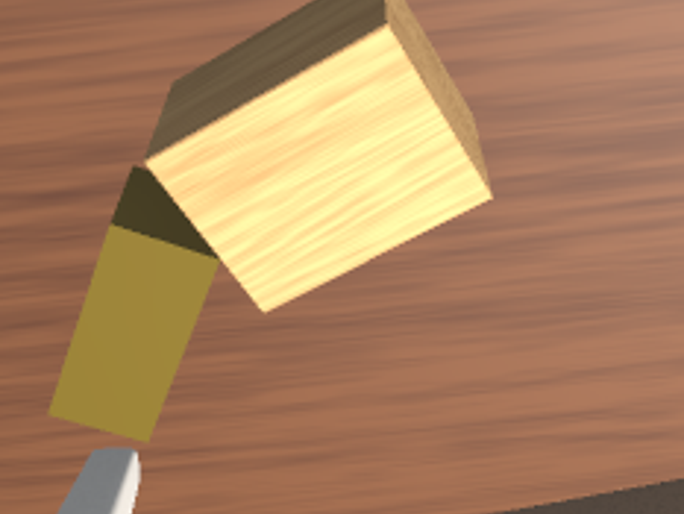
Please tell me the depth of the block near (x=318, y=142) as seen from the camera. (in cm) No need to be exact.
Estimated at 20 cm.
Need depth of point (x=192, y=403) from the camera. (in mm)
The depth is 293 mm.
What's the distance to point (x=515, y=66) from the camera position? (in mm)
It's roughly 238 mm from the lens.
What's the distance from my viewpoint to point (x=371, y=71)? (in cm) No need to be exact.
Looks like 20 cm.
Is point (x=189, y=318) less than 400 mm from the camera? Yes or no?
yes
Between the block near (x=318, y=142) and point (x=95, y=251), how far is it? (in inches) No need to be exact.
Somewhere around 3 in.
